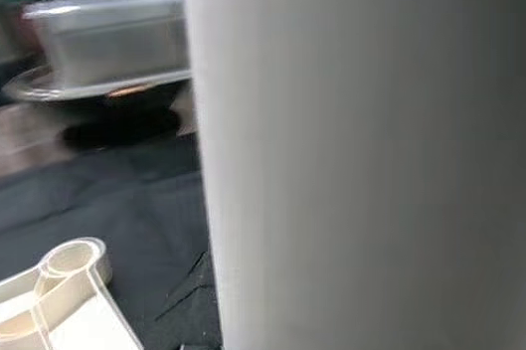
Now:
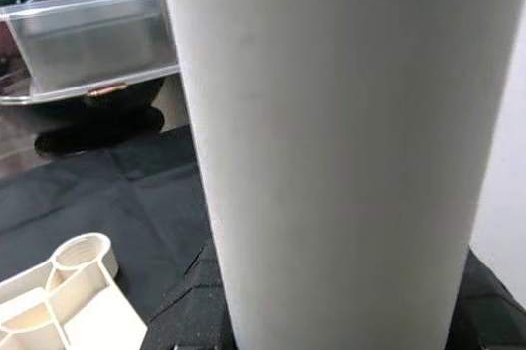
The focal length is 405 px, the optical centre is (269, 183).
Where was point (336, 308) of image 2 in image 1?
out of view
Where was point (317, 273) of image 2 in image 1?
out of view
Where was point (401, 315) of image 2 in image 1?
out of view
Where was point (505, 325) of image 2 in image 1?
on the gripper
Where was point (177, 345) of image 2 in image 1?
on the gripper
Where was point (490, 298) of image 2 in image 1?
on the gripper
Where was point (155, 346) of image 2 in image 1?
on the gripper
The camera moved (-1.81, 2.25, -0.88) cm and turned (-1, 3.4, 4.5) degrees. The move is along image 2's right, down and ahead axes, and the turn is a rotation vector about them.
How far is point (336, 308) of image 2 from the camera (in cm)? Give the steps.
In image 1: out of view, so can't triangulate
Estimated depth: about 5.0 cm
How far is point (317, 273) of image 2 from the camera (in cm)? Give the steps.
In image 1: out of view, so can't triangulate
Estimated depth: about 4.9 cm
